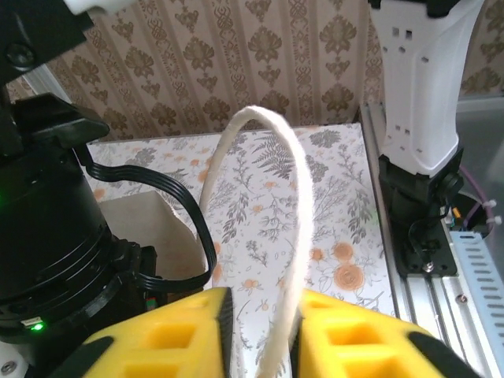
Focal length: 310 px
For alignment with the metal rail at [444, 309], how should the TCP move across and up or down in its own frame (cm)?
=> 22.8 centimetres right; 22.0 centimetres down.
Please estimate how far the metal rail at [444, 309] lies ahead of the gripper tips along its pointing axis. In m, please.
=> About 0.199 metres.
